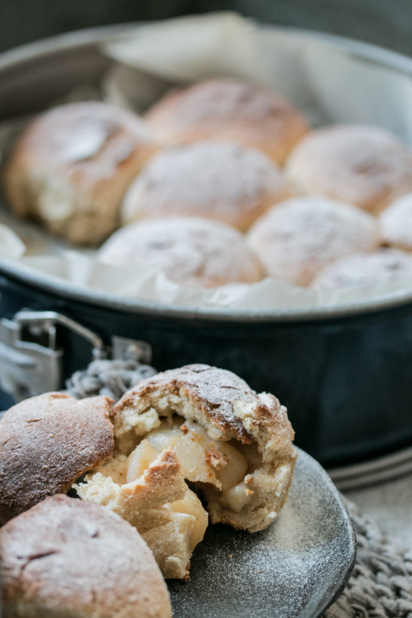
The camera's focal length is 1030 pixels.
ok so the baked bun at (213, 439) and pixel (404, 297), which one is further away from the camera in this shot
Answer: Pixel (404, 297).
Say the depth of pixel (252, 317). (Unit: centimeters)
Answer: ~48.6 centimeters.
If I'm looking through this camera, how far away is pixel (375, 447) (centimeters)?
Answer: ~56.5 centimeters.
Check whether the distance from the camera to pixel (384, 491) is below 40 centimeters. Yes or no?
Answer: No.
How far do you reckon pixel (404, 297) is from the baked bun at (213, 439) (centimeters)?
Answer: ~16.8 centimeters.
